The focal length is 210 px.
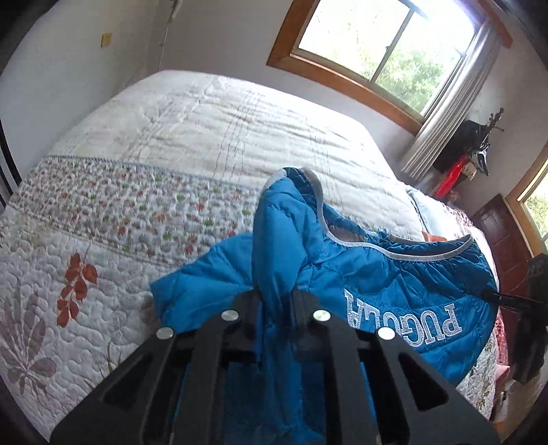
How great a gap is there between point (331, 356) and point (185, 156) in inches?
15.74

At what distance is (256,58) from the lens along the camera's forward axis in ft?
3.788

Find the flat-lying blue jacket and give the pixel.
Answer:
(394,281)

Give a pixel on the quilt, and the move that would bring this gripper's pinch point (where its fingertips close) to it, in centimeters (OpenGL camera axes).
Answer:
(103, 240), offset (-23.6, 1.5, -8.7)

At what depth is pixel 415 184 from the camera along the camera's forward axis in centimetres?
182.4

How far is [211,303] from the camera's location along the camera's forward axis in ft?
0.569

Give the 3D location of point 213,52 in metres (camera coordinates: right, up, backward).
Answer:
(-0.445, 1.244, -1.086)

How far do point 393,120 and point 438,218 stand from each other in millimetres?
931

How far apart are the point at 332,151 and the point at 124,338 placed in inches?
24.21

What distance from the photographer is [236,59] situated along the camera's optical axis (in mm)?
1151

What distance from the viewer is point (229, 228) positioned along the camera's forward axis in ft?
0.979

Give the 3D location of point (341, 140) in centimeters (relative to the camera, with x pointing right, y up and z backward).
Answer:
(22.1, 28.5, -63.7)

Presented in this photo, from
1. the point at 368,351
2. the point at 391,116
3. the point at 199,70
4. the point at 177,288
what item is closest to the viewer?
the point at 368,351

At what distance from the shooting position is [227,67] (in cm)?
119.5

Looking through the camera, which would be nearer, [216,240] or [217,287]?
[217,287]

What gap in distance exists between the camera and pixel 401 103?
139.7cm

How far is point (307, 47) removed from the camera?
46.07 inches

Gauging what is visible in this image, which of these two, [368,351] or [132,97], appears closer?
[368,351]

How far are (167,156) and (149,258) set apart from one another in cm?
21.2
